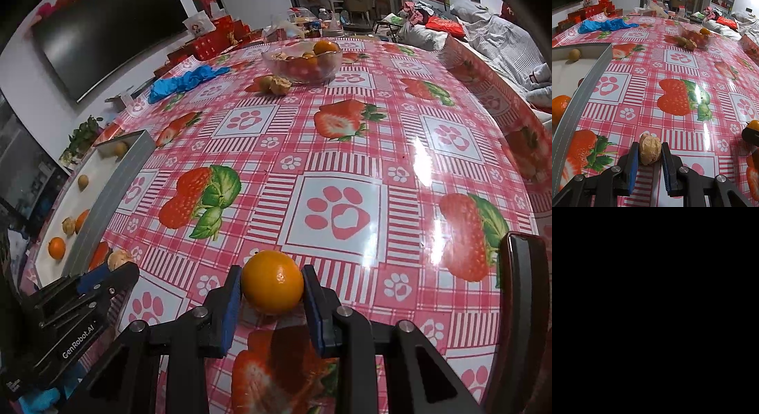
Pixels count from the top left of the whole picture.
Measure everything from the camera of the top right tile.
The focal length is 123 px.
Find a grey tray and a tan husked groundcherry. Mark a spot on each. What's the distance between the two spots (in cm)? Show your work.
Grey tray: pixel (569, 115), depth ≈ 11.4 cm
Tan husked groundcherry: pixel (650, 151), depth ≈ 10.4 cm
Offset across the image ≈ 9.4 cm
Depth offset = 11.4 - 10.4 = 1.0 cm
Distance = √(offset across the image² + depth offset²) = √(9.4² + 1.0²) = 9.5 cm
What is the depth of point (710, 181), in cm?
6.4
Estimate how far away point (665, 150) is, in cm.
10.0
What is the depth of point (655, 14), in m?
0.612
